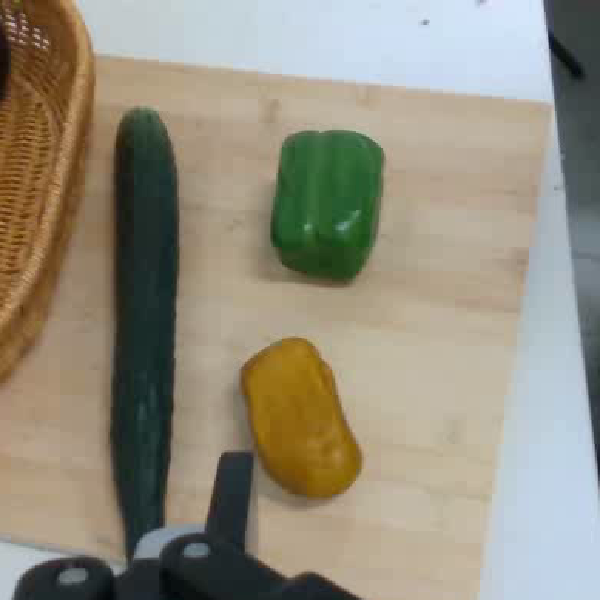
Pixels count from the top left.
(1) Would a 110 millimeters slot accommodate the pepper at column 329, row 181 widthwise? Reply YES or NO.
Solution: YES
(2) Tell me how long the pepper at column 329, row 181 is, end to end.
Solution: 87 millimeters
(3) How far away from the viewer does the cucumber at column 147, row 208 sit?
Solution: 582 millimeters
